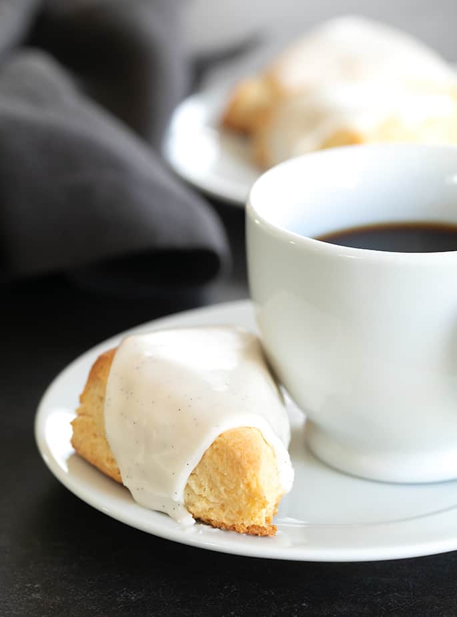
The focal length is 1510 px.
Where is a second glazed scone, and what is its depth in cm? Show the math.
Location: (216, 474)
Endpoints: (78, 408), (276, 504)
Apparent size = √((276 - 78)² + (504 - 408)²) = 220 px
True size ≈ 5.6 cm
Depth = focal length · true size / apparent size = 1510 · 5.6 / 220 = 38.4 cm
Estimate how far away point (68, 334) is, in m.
0.52
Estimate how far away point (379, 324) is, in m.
0.39
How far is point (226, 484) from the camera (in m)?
0.38
